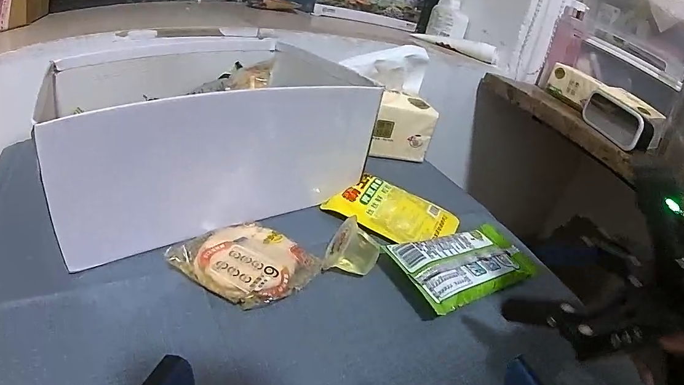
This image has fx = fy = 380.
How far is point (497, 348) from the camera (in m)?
0.270
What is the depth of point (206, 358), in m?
0.211
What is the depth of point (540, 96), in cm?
64.6
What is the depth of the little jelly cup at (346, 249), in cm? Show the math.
Real span ≈ 3.9 cm
Edges: (331, 239), (372, 267)
Apparent span = √((372 - 331)² + (267 - 239)²) = 50 px
Depth = focal length · real span / apparent span = 380 · 3.9 / 50 = 29.6 cm
